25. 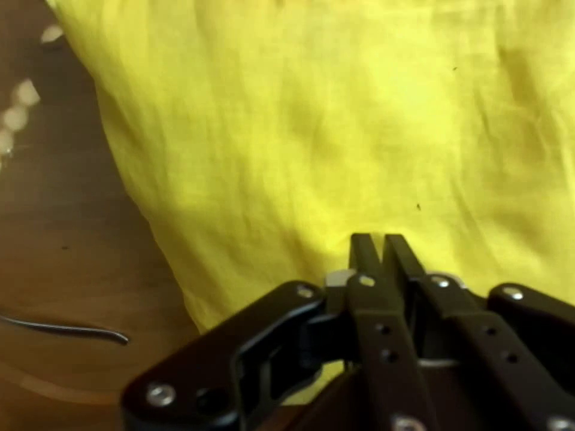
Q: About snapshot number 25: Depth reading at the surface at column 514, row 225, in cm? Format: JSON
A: {"value_cm": 28.1}
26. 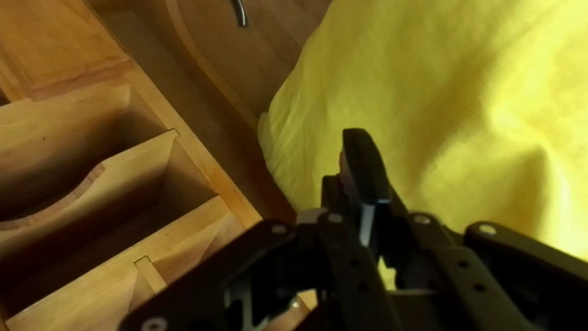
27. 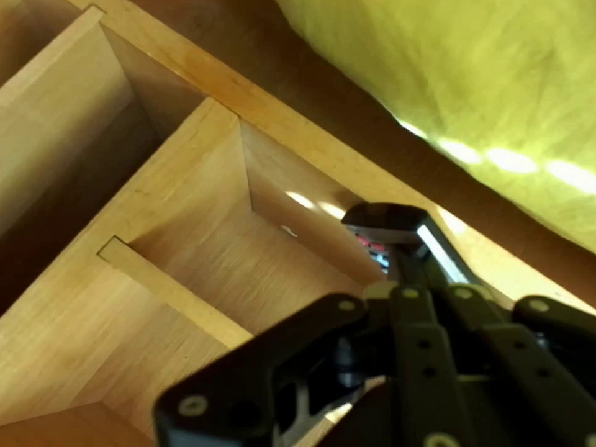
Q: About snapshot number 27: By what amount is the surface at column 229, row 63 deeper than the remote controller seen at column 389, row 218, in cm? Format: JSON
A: {"value_cm": 19.1}
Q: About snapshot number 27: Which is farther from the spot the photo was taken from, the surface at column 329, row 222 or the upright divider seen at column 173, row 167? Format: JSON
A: {"value": "surface at column 329, row 222"}
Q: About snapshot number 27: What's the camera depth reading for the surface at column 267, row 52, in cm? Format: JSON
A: {"value_cm": 38.0}
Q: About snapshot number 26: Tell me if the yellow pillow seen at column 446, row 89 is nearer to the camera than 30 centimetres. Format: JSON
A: {"value": true}
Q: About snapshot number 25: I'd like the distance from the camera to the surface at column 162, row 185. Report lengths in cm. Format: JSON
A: {"value_cm": 25.6}
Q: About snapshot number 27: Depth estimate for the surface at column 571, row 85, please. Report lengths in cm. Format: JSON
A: {"value_cm": 15.1}
